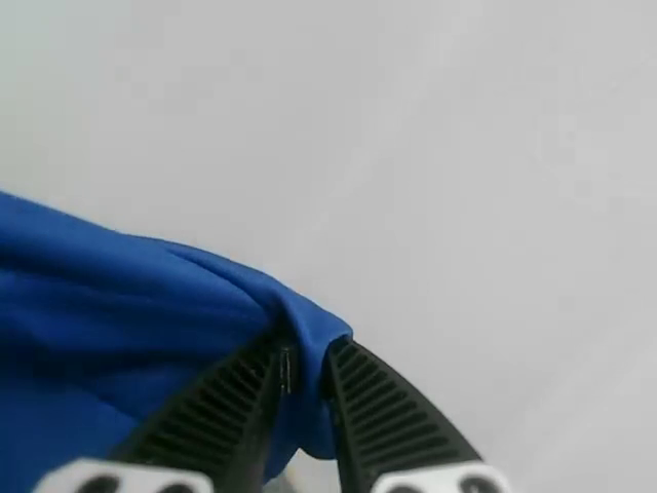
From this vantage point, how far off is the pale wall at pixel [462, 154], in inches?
Approx. 22 inches.

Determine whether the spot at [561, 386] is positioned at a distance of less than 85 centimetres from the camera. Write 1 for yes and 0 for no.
1

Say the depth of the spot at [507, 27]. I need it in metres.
Approx. 0.51 metres.

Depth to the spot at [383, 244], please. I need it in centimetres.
Approx. 59 centimetres.

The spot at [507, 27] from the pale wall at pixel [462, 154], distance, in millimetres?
Approx. 143 millimetres.

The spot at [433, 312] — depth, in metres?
Approx. 0.58 metres.

